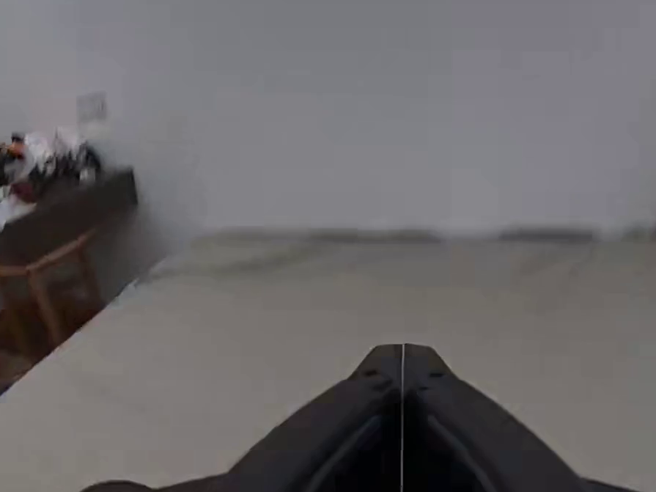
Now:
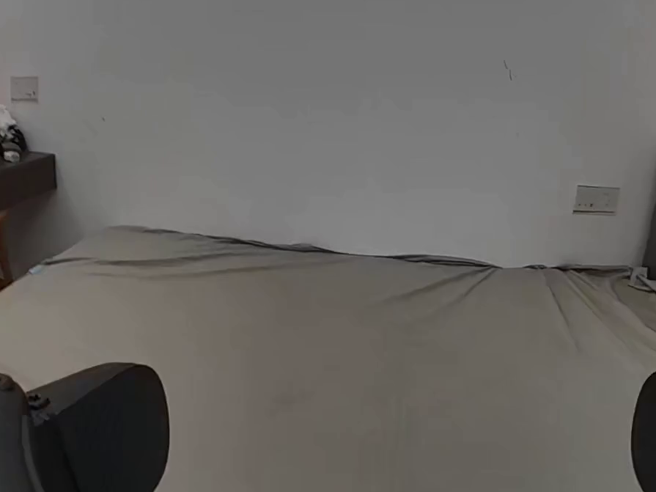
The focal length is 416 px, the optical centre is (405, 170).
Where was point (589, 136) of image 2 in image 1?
out of view
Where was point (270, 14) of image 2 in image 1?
[342, 1]
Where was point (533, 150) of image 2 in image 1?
[624, 111]
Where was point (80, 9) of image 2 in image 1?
[140, 22]
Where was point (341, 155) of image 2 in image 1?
[433, 135]
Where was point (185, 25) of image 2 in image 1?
[254, 23]
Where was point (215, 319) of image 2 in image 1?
[332, 316]
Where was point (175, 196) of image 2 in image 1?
[265, 196]
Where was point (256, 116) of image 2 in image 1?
[342, 107]
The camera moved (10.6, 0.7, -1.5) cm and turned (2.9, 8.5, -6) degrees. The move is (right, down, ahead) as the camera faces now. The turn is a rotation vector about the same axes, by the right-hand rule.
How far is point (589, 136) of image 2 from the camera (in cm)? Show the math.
In image 1: out of view, so can't triangulate
Depth ≈ 132.1 cm
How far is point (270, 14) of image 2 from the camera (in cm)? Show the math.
In image 1: (342, 1)
Lens distortion: too large to triangulate
Depth ≈ 118.9 cm
